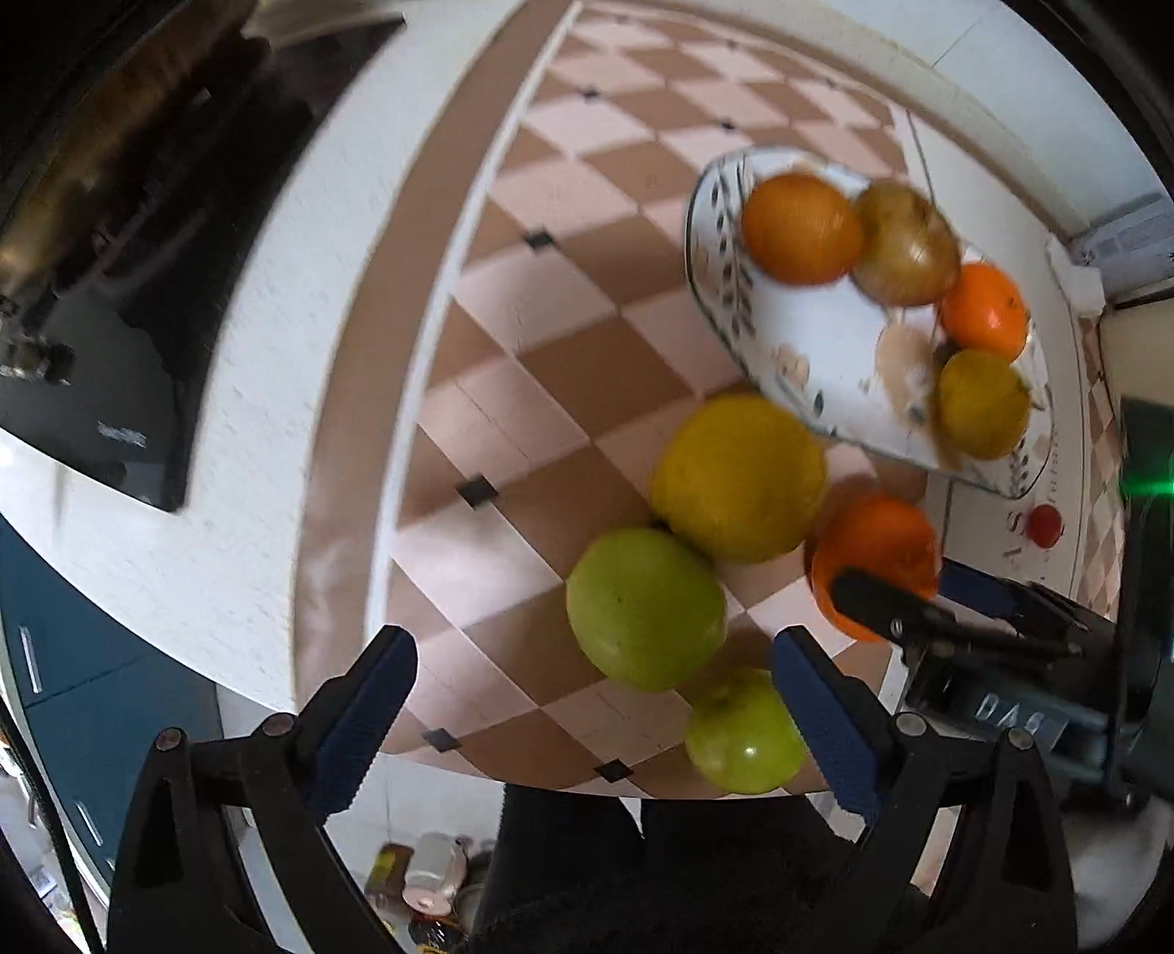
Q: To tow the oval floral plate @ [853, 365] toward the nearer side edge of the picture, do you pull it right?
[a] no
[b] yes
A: b
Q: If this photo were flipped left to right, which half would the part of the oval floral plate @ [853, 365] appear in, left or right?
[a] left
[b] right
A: a
